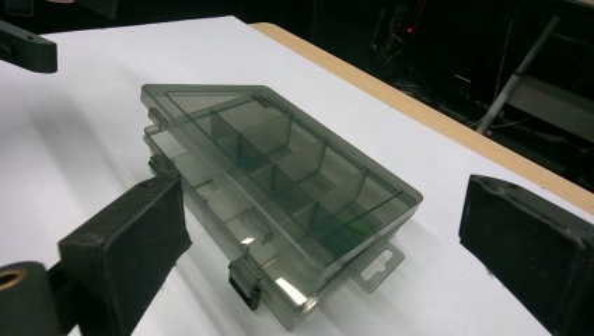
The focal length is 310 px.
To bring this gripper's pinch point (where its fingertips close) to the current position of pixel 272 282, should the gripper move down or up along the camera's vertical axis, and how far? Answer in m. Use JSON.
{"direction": "down", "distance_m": 0.059}

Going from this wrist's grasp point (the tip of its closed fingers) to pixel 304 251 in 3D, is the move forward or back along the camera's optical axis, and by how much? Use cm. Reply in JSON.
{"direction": "forward", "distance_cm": 4.9}

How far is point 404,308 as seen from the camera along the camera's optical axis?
21.5 centimetres

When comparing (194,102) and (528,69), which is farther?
(528,69)

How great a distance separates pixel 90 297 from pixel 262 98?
0.934ft

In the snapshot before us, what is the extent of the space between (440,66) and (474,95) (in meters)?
0.257

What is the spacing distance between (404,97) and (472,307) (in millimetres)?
362

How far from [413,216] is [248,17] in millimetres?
1202

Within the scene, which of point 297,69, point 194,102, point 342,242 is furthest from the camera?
point 297,69

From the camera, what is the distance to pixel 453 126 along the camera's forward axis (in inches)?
18.04

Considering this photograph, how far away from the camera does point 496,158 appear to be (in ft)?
1.347

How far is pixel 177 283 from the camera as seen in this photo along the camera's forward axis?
0.206 metres

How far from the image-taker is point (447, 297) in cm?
22.5

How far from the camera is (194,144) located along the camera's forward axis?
204 millimetres

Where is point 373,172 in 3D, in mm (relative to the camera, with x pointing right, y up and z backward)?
(65, -5, -255)

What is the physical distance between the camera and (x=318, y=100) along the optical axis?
1.371 feet

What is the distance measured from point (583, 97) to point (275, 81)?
1.588m

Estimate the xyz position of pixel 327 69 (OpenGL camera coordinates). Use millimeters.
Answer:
(55, 176, -545)

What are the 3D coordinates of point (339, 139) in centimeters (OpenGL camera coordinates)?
(4.0, 2.6, -27.9)

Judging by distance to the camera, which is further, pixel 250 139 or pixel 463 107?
pixel 463 107

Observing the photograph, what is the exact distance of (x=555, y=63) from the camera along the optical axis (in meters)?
1.383

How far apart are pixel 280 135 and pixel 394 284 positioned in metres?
0.172

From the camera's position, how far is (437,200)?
30.0cm

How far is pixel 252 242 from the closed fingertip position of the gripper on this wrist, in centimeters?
9.9

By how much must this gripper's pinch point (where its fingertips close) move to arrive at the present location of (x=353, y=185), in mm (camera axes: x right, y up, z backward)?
(39, -9, -145)

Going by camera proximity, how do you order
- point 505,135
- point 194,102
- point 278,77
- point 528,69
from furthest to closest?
point 505,135 > point 528,69 > point 278,77 > point 194,102

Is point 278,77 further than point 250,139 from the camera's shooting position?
Yes
